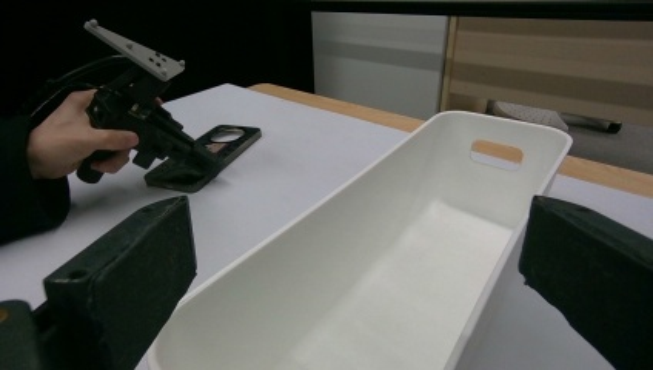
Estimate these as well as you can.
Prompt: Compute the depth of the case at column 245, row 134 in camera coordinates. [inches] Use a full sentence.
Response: In this image, the depth of the case at column 245, row 134 is roughly 19.0in.

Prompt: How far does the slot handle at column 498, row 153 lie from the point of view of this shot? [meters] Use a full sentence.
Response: The slot handle at column 498, row 153 is at a depth of 0.427m.

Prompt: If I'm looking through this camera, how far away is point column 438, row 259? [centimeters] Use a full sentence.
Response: The range from the camera to point column 438, row 259 is 26.8cm.

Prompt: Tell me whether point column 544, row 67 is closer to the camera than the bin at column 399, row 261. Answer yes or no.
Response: No.

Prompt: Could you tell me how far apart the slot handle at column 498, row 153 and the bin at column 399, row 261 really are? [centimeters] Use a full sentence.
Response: The direct distance between the slot handle at column 498, row 153 and the bin at column 399, row 261 works out to 24.8cm.

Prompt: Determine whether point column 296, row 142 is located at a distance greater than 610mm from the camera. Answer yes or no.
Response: No.

